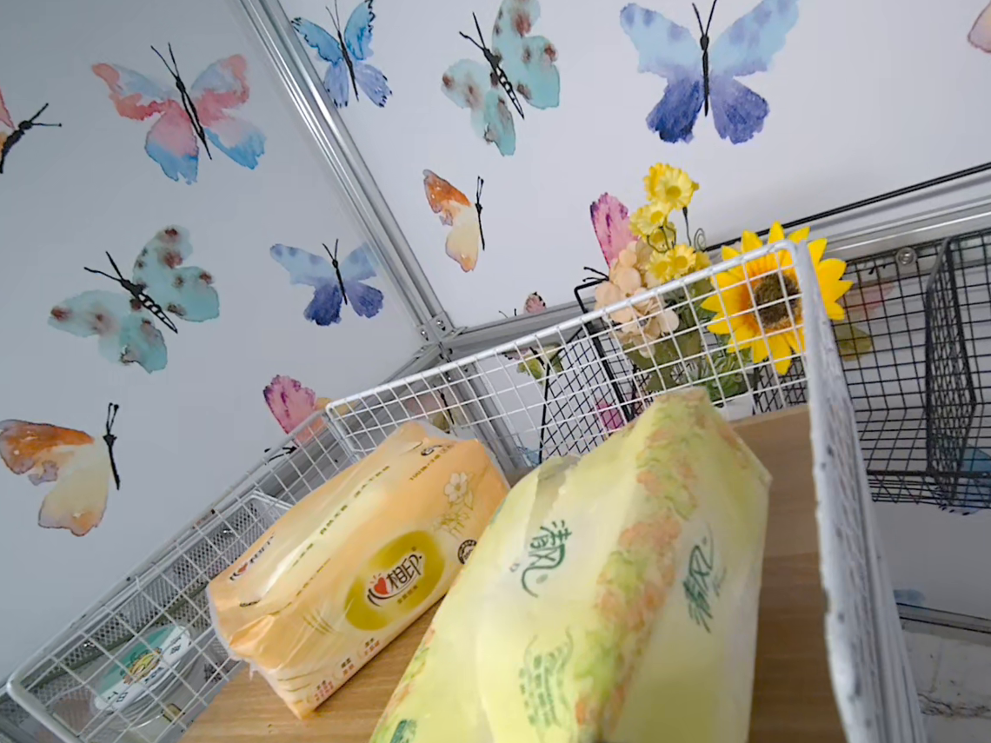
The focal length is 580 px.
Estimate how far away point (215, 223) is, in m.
0.629
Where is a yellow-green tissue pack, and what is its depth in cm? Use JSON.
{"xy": [588, 643], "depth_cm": 11.0}
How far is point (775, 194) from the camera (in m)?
0.481
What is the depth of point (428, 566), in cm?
25.5
